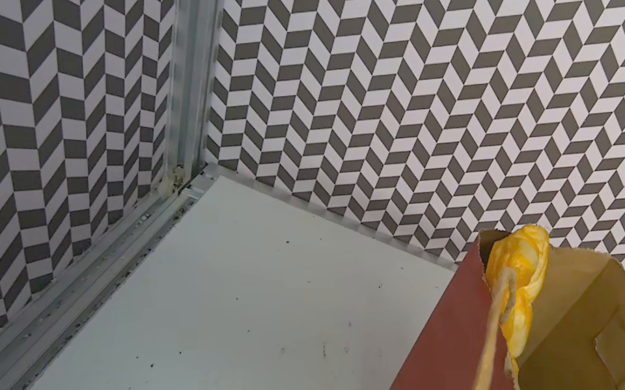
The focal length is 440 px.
Q1. Is pixel (x=45, y=223) located more distant from the camera compared to the braided yellow loaf seen at (x=520, y=271)?
A. No
B. Yes
A1. B

Q2. Which is nearer in depth, pixel (x=225, y=97) or pixel (x=614, y=10)?
A. pixel (x=614, y=10)
B. pixel (x=225, y=97)
A2. A

Q3. the camera and pixel (x=71, y=117) more than 98 cm apart?
A. No
B. Yes
A3. A

Q4. Please tell me the depth of pixel (x=383, y=227) as seen from the camera.
A. 84.4 cm
B. 120.6 cm
C. 59.0 cm
A4. C

Q5. Find out if pixel (x=236, y=24) is farther than 80 cm from the camera
A. Yes
B. No
A5. B

Q6. Find the distance between the braided yellow loaf seen at (x=520, y=271) and pixel (x=236, y=24).
A. 21.2 cm
B. 70.7 cm
C. 38.7 cm
A6. C

Q7. Measure how far pixel (x=71, y=117) and pixel (x=383, y=227) are from each other.
A. 34.2 cm
B. 51.1 cm
C. 114.0 cm
D. 76.3 cm
A7. A

Q8. Depth reading at pixel (x=61, y=237)?
A. 82.6 cm
B. 146.3 cm
C. 46.6 cm
A8. C

